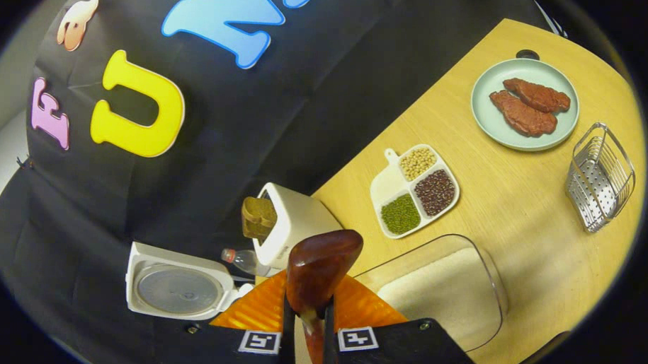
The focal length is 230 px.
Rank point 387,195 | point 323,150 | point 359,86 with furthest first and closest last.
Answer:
point 323,150
point 359,86
point 387,195

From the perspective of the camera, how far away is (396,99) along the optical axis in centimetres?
54.9

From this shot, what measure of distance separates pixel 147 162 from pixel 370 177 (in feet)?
2.091

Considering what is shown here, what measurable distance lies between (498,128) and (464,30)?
1.273 ft

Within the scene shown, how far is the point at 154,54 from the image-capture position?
35.1 cm

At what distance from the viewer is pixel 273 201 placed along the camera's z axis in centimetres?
45.5

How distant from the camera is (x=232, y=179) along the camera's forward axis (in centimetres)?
64.3

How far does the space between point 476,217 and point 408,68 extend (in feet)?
1.434

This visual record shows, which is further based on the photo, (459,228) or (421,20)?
(421,20)

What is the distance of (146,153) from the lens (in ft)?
1.645

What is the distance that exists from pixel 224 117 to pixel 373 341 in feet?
1.948

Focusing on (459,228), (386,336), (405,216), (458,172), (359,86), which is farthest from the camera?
(359,86)

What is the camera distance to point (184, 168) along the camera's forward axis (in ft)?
1.914

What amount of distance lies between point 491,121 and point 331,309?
1.288 ft

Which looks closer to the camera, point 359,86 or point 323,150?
point 359,86

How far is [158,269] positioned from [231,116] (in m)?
0.440

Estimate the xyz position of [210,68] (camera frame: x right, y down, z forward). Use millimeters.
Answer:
(-267, -309, 431)

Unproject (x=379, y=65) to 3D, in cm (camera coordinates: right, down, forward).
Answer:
(14.4, -32.4, 48.3)

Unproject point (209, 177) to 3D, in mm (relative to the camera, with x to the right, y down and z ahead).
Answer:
(-342, -15, 621)

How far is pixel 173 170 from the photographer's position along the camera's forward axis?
0.577 meters

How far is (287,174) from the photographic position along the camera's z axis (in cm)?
66.3

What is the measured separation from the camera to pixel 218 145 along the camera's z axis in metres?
0.568
